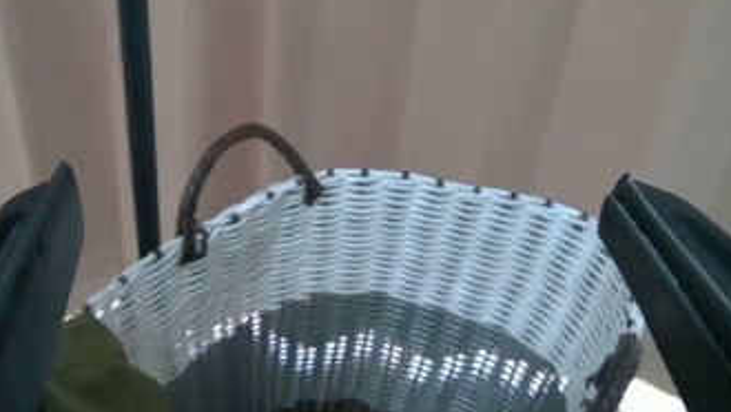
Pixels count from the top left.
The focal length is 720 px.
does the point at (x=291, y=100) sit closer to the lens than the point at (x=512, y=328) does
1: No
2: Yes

1

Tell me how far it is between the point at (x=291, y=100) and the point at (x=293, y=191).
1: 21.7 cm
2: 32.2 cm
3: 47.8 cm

1

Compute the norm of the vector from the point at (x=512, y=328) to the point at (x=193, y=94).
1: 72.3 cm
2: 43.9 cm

2

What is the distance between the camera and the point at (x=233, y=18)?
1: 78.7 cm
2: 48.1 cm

1

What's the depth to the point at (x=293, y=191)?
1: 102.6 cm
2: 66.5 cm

2

